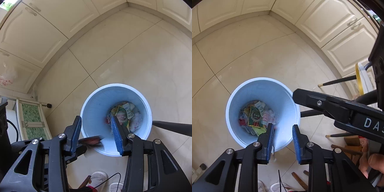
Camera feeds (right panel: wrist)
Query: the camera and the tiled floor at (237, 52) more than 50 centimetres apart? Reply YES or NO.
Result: YES
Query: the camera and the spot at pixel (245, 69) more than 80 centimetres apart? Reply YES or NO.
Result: NO
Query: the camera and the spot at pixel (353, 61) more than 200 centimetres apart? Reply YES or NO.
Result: NO
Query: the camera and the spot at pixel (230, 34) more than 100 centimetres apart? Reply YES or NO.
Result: NO
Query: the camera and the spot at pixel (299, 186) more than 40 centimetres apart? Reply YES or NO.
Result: YES
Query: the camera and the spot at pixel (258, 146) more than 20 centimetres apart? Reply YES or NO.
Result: NO
